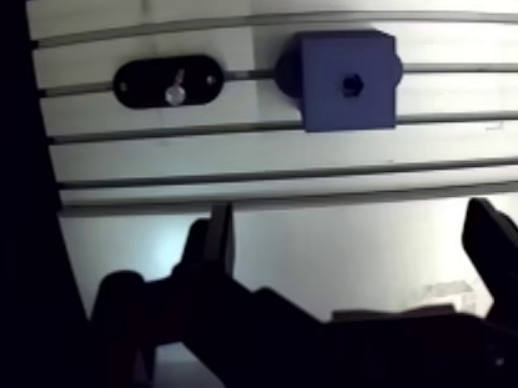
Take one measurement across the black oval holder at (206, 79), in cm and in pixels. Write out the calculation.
Actual size ≈ 10.8 cm
Opposite edges: (111, 86), (225, 77)
Size in the image = √((225 − 111)² + (86 − 77)²) = 114 px
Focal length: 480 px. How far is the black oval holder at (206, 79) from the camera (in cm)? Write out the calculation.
Distance from the camera = focal length × actual size / size in the image = 480 × 10.8 / 114 = 45.5 cm
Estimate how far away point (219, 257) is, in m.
0.13
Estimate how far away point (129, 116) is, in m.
0.45
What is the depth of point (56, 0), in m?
0.41
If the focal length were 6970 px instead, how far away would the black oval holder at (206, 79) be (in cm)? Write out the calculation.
Distance from the camera = focal length × actual size / size in the image = 6970 × 10.8 / 114 = 660.3 cm
